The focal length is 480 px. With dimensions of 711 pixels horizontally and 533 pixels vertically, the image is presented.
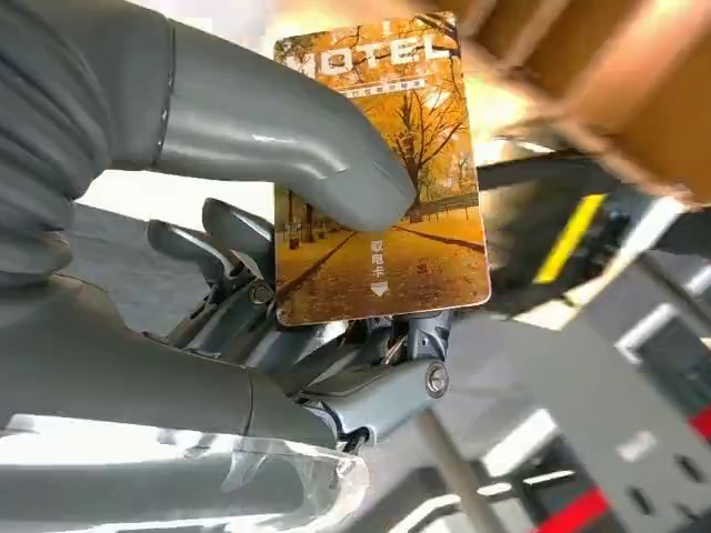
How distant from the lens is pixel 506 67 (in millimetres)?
161

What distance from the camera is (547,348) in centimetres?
105.1

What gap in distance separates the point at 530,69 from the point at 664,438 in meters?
0.907

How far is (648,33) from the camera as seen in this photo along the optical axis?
0.198 m

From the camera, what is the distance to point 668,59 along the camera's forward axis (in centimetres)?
20.8

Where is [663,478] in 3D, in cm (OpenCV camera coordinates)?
(54.9, 37.8, 79.8)

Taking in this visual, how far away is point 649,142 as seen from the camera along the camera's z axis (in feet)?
0.700

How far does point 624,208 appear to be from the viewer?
33.6 centimetres

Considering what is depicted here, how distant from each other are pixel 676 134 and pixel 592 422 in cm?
86.8

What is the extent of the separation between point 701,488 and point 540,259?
0.740 m

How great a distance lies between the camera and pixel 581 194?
281 mm

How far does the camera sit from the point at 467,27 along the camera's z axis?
152mm

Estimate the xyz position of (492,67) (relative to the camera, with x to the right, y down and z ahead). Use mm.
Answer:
(47, -68, 159)

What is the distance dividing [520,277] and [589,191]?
0.264ft

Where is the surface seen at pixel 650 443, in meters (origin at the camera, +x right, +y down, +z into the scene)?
(0.546, 0.329, 0.835)

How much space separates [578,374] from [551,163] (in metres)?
0.870

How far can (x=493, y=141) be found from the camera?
1.026 feet
